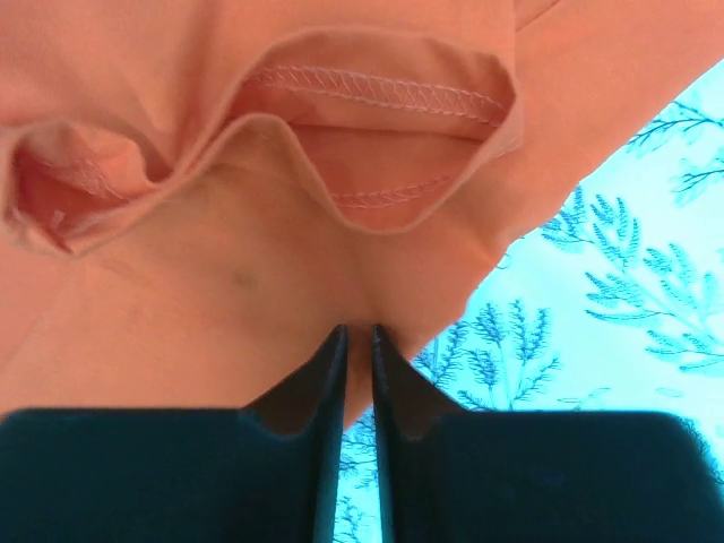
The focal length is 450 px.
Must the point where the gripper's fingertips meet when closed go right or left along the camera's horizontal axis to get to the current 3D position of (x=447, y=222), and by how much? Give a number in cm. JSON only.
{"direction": "right", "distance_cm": 2.8}

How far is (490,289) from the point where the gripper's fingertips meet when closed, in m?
0.048

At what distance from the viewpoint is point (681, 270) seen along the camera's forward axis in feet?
0.498

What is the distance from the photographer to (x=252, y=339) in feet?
0.493

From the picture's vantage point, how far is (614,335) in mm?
158

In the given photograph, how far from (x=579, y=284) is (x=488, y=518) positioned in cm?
14.0

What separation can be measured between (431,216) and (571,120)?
49mm

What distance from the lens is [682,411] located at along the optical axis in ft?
0.548

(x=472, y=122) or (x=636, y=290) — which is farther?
(x=636, y=290)

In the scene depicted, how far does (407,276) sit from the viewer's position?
140 mm

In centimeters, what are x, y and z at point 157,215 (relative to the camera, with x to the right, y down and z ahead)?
(-6.3, -1.9, 13.6)

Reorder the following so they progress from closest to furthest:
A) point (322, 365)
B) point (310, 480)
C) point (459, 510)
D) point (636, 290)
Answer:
point (459, 510) < point (310, 480) < point (322, 365) < point (636, 290)

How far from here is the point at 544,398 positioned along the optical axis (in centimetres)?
16.4

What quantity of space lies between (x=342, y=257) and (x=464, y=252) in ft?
0.126

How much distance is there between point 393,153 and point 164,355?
0.101m

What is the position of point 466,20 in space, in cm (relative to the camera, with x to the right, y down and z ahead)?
(2.8, -6.8, 11.7)

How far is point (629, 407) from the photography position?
0.544ft

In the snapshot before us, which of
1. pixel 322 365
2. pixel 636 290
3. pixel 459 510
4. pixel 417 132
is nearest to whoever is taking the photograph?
pixel 459 510

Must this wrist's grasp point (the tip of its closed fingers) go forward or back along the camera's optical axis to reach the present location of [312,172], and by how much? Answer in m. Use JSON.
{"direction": "back", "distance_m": 0.028}

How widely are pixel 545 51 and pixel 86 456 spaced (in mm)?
140

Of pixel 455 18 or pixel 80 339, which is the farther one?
pixel 80 339

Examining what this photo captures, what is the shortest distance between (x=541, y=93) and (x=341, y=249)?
7.4 centimetres

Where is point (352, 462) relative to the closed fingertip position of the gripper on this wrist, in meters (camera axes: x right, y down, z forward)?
(-0.002, 0.052, 0.020)

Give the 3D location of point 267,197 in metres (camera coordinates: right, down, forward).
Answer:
(-0.028, -0.024, 0.133)

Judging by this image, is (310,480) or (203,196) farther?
(203,196)

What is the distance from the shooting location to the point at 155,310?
5.74 inches

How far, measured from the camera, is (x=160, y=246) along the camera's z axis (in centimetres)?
13.9
